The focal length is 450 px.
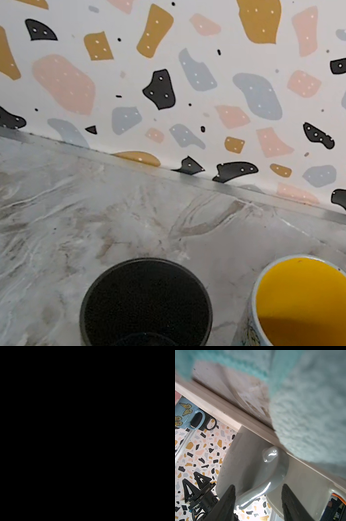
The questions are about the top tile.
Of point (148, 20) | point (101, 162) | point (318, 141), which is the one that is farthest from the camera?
point (101, 162)

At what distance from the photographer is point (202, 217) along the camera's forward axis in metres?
0.486

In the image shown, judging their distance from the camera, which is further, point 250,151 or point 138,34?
point 250,151

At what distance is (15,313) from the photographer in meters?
0.402

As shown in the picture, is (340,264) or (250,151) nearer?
(340,264)

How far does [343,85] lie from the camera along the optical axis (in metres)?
0.440

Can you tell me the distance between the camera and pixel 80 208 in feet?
1.580

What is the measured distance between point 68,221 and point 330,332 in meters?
0.265

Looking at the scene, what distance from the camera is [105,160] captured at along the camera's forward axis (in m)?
0.535

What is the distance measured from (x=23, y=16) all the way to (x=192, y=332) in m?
0.311

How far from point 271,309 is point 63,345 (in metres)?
0.165

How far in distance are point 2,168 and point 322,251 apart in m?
0.326

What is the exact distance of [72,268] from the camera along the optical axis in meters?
0.434

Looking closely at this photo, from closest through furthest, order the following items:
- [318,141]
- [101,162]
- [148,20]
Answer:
[148,20] → [318,141] → [101,162]

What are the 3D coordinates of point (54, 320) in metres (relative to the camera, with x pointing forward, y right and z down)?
(0.398, -0.089, 0.113)

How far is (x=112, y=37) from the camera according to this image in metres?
0.472

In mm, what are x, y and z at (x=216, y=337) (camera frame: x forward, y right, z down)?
(390, 38, 135)

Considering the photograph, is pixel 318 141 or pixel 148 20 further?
pixel 318 141

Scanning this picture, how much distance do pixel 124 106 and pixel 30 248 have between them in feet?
0.540

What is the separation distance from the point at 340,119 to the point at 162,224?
21.2cm

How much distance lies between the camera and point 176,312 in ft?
1.148

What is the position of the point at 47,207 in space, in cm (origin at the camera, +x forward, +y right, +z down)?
(47.8, -10.8, 3.4)

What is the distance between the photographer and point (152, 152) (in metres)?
0.549
